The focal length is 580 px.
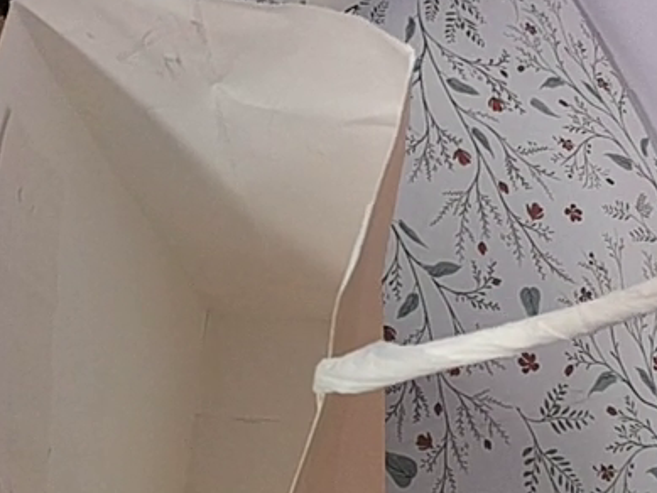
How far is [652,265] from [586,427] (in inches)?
6.57

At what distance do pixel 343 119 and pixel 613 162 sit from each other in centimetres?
42.2

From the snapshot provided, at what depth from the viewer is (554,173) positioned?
0.472 meters

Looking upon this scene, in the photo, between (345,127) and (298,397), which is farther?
(298,397)

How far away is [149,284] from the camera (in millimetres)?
255

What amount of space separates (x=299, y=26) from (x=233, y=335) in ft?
0.804

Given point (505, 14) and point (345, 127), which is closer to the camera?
point (345, 127)

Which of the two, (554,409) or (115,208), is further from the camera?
(554,409)

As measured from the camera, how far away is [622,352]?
1.367 feet

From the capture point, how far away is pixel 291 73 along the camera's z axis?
0.153 m

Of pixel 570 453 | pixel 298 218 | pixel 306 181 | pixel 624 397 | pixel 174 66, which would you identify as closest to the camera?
pixel 174 66

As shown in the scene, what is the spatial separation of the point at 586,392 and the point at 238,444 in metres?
0.260

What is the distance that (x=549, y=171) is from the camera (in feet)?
1.549

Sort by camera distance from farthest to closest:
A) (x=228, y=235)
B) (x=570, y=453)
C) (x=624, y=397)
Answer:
(x=624, y=397)
(x=570, y=453)
(x=228, y=235)

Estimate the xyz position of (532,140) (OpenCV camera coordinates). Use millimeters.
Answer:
(180, -94, 482)

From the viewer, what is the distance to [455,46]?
510mm

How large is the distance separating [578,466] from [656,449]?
0.264ft

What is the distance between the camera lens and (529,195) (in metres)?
0.457

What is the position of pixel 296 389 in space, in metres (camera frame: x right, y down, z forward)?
(-0.019, 0.088, 0.346)

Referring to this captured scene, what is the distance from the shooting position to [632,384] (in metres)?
0.408

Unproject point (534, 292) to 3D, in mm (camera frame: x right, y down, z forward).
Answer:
(158, 34, 422)

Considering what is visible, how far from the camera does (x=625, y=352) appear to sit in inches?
16.43

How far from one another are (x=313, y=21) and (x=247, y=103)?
0.040 m
